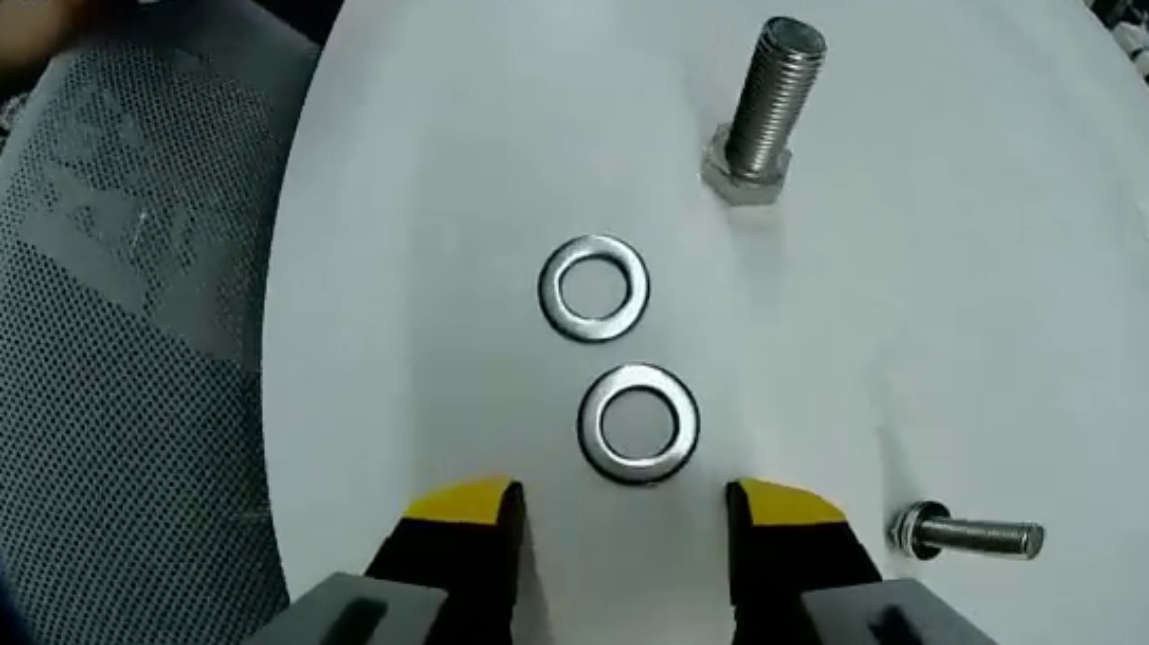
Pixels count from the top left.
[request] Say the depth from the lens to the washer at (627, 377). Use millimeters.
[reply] Close to 134 mm.
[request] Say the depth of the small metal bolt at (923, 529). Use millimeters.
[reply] Close to 99 mm.
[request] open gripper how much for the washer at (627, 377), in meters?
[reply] 0.036 m wide.
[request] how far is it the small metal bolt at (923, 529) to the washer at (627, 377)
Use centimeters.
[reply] ~11.1 cm
